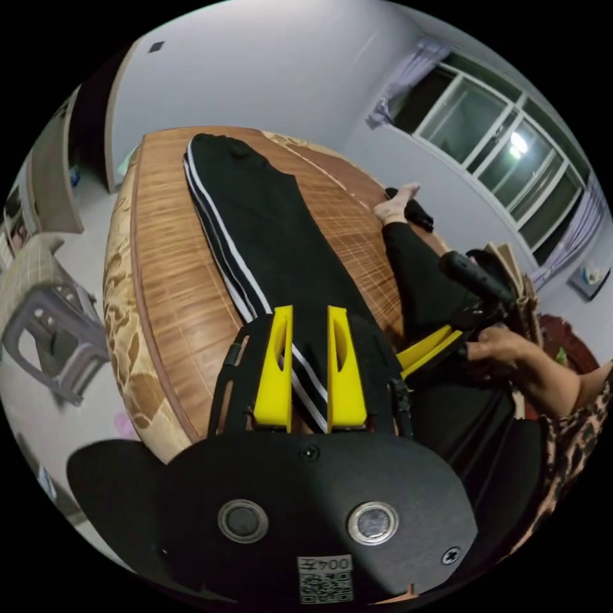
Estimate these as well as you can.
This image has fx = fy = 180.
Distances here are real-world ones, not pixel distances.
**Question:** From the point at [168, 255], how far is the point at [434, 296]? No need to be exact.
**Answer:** 0.63 m

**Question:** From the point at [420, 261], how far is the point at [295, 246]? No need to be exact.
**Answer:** 0.39 m

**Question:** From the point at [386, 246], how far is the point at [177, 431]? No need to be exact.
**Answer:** 0.79 m

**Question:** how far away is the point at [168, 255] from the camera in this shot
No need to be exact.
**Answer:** 0.27 m

